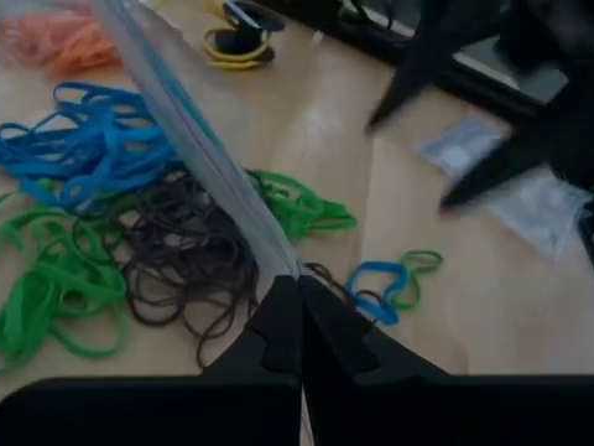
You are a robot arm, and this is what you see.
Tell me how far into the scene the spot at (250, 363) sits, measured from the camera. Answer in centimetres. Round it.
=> Approx. 6 cm
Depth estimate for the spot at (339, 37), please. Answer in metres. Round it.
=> Approx. 0.55 m
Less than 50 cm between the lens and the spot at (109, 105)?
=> Yes
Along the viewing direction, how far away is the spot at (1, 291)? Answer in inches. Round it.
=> Approx. 7 in
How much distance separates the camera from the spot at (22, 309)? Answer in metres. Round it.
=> Approx. 0.17 m
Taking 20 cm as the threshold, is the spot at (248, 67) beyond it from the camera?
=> Yes
